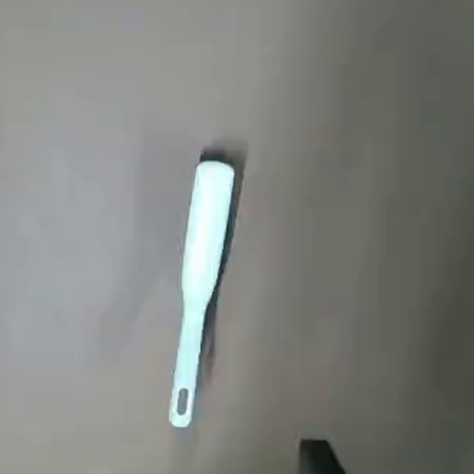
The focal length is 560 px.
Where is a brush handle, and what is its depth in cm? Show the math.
Location: (192, 317)
Opposite edges: (178, 427), (195, 307)
Size in pixels = √((195 - 178)² + (427 - 307)²) = 121 px
Real size ≈ 12.6 cm
Distance = focal length × real size / size in pixels = 560 × 12.6 / 121 = 58.3 cm
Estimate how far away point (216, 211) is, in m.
0.56
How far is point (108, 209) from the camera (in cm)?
61.6
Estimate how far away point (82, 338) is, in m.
0.65
